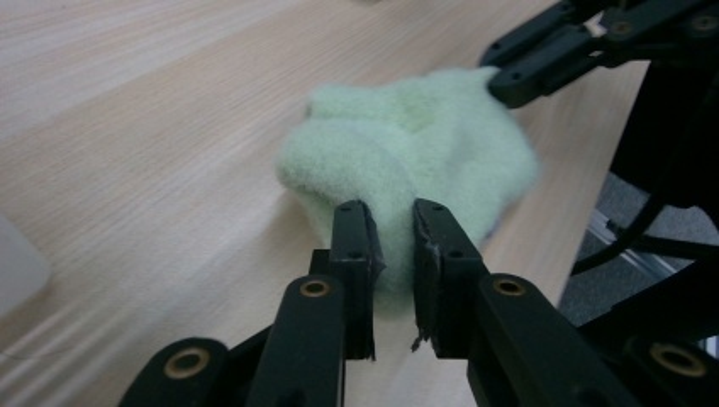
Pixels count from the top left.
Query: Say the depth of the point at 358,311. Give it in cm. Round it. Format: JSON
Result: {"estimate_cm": 7}
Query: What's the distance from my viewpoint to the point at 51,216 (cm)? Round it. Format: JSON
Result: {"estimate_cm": 11}
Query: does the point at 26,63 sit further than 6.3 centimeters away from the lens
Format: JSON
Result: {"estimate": true}
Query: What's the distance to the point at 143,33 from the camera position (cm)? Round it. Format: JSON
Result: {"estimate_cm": 16}
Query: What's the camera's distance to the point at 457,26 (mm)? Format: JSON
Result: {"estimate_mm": 237}
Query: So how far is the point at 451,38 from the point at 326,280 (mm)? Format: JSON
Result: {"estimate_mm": 208}
